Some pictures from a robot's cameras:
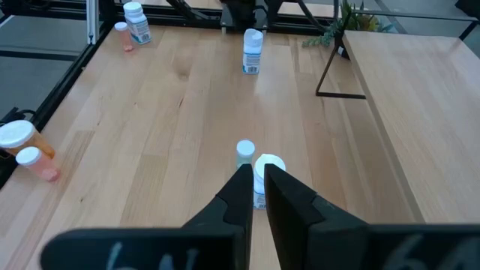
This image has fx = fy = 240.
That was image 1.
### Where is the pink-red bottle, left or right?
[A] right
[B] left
B

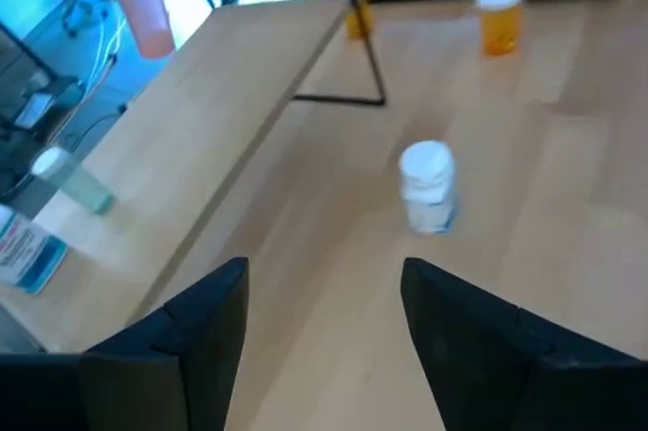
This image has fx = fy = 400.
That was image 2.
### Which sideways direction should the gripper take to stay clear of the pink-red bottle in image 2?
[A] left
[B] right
B

